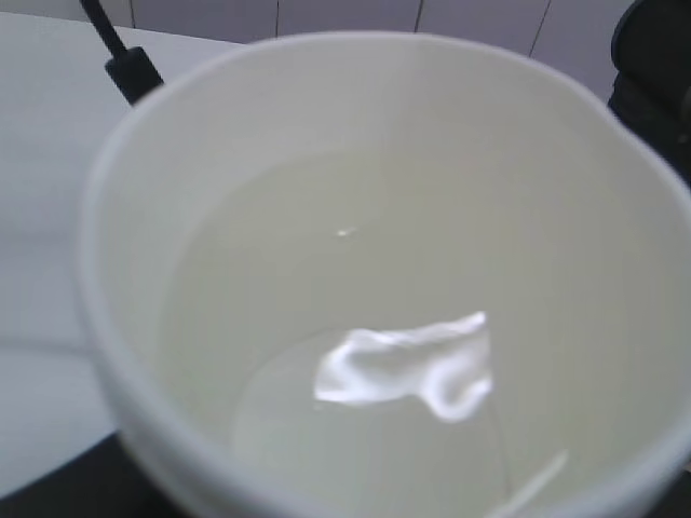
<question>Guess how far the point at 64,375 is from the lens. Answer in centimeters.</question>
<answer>28.9 cm.</answer>
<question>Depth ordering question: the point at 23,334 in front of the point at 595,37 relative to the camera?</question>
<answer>Yes.</answer>
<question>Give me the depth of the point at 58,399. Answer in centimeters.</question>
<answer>27.8 cm.</answer>
